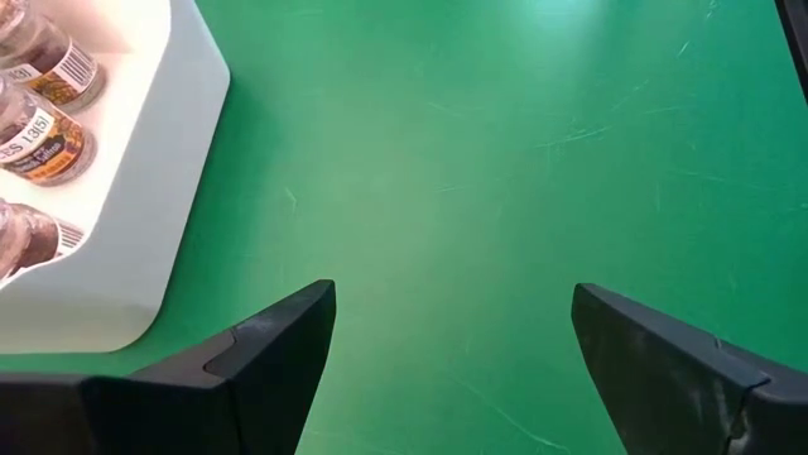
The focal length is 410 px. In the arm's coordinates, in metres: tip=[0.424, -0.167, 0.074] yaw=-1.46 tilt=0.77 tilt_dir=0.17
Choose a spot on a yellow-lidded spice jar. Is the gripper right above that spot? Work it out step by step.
Yellow-lidded spice jar: pixel (46, 143)
Spot straight below the gripper: (441, 346)
Offset right in the picture ≈ -0.193 m
Offset up in the picture ≈ 0.095 m
Picture right, in the arm's axes = (cos(yaw), sin(yaw)) = (cos(-1.46), sin(-1.46)) = (0.111, -0.994)
Picture up, in the arm's axes = (-sin(yaw), cos(yaw)) = (0.994, 0.111)
Move = offset right × picture right + offset up × picture up = -0.193 × (0.111, -0.994) + 0.095 × (0.994, 0.111) = (0.073, 0.202) m
Target = tip + move = (0.424, -0.167) + (0.073, 0.202) = (0.497, 0.035) m
Distance to move = √(0.073² + 0.202²) = 0.215 m
Lined up (within 0.02 m)? 0.215 ≥ 0.02, so no
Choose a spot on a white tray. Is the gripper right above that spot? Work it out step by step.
White tray: pixel (80, 303)
Spot straight below the gripper: (441, 346)
Offset right in the picture ≈ -0.133 m
Offset up in the picture ≈ 0.009 m
Picture right, in the arm's axes = (cos(yaw), sin(yaw)) = (cos(-1.46), sin(-1.46)) = (0.111, -0.994)
Picture up, in the arm's axes = (-sin(yaw), cos(yaw)) = (0.994, 0.111)
Move = offset right × picture right + offset up × picture up = -0.133 × (0.111, -0.994) + 0.009 × (0.994, 0.111) = (-0.006, 0.133) m
Target = tip + move = (0.424, -0.167) + (-0.006, 0.133) = (0.418, -0.034) m
Distance to move = √((-0.006)² + 0.133²) = 0.133 m
Lined up (within 0.02 m)? 0.133 ≥ 0.02, so no
